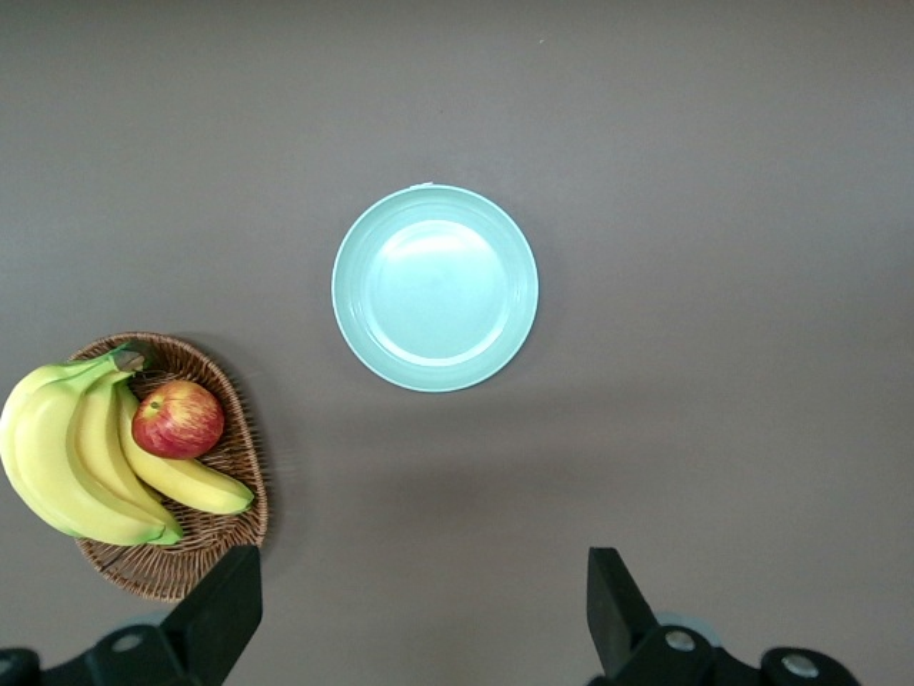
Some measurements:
gripper pushed 30cm where it points... still short of the plate at [436, 286]?
Yes

Homework: given the wrist camera view, must the robot's hand move up or down to point directly at the plate at [436, 286]?
To line up on the plate at [436, 286], the camera view shows the gripper should go up.

